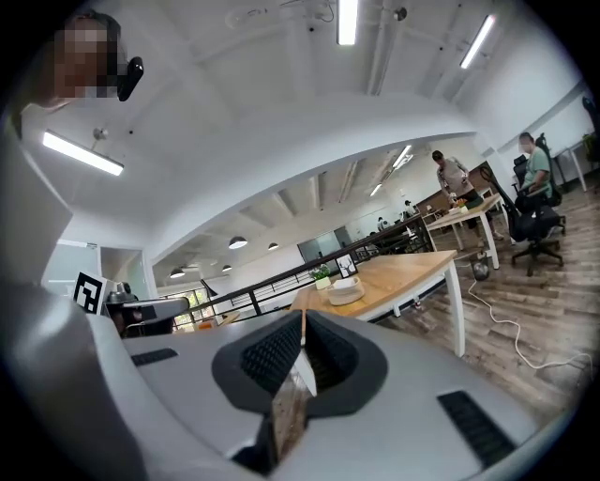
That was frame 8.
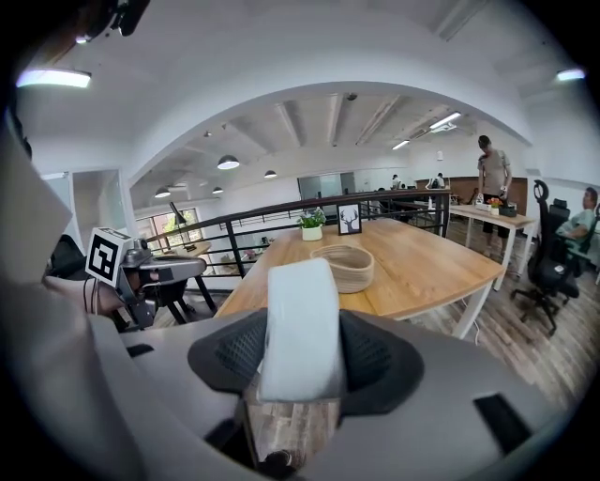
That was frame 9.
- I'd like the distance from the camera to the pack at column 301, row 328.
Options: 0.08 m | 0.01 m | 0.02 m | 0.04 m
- 0.08 m
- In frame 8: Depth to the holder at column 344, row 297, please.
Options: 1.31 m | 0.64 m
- 0.64 m
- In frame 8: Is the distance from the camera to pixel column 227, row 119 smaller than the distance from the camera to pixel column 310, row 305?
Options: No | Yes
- No
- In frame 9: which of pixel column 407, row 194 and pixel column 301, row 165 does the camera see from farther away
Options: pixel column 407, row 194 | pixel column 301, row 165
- pixel column 301, row 165
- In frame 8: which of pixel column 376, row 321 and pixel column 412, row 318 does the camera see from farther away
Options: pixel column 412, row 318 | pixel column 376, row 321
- pixel column 376, row 321
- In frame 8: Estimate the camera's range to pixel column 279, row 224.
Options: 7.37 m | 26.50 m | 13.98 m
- 7.37 m
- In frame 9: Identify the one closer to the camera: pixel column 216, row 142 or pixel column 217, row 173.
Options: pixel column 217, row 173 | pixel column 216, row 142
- pixel column 216, row 142
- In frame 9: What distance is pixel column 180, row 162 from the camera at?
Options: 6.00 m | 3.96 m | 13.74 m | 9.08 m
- 3.96 m
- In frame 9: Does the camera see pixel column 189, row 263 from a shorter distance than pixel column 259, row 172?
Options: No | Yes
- Yes
